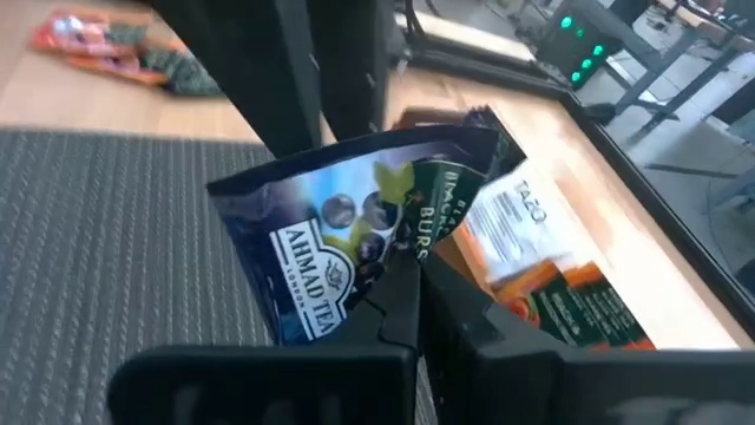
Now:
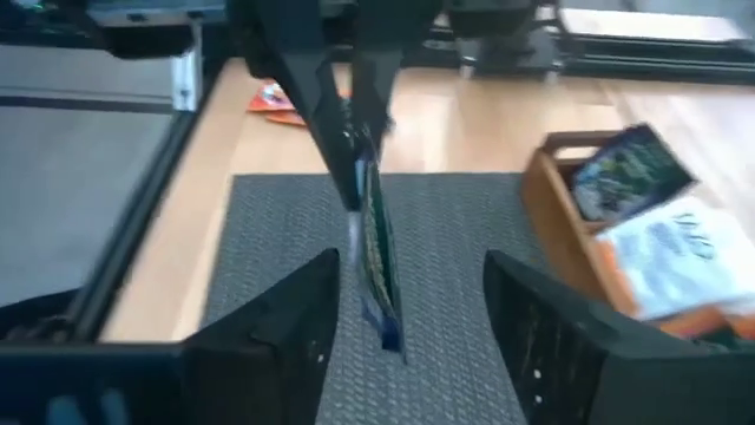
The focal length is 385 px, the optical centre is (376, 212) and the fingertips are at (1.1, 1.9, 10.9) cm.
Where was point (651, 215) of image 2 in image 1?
[496, 186]
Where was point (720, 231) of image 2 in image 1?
[548, 198]
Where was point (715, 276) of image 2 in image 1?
[546, 236]
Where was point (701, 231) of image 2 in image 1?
[532, 198]
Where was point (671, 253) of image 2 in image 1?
[512, 218]
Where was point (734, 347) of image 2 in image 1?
[565, 294]
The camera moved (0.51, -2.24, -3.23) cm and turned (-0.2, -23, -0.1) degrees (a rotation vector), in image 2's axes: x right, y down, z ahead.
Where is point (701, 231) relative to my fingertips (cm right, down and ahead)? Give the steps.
In image 1: (532, 198)
Lens distortion: small
Without the rotation = (532, 198) rotated by (0.2, 23, 0.1) degrees = (762, 193)
Shift in x = 762 − 701 = 61 px
Pixels from centre = 762 − 376 = 386 px
Depth = (focal length × move right − pixels from centre × move ahead) / shift = (385 × 0.51 − 386 × (-3.23)) / 61 = (196.35 − (-1246.78)) / 61 = 1443.13 / 61 = 23.7 cm
Right of the camera ≈ 20.3 cm
Down from the camera ≈ 1.2 cm
Offset = (right, down, depth) − fingertips = (20.3, 1.2, 23.7) − (1.1, 1.9, 10.9) = (19.2, -0.7, 12.8) cm
If I closed now, would that point be between the fingertips? no
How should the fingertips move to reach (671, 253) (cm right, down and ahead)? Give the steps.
In image 1: (512, 218)
Lens distortion: small
Without the rotation = (512, 218) rotated by (0.2, 23, 0.1) degrees = (728, 219)
Shift in x = 728 − 671 = 57 px
Pixels from centre = 728 − 376 = 352 px
Depth = (focal length × move right − pixels from centre × move ahead) / shift = (385 × 0.51 − 352 × (-3.23)) / 57 = (196.35 − (-1136.96)) / 57 = 1333.31 / 57 = 23.4 cm
Right of the camera ≈ 18.2 cm
Down from the camera ≈ 2.5 cm
Offset = (right, down, depth) − fingertips = (18.2, 2.5, 23.4) − (1.1, 1.9, 10.9) = (17.1, 0.6, 12.5) cm
If I closed now, would that point be between the fingertips? no
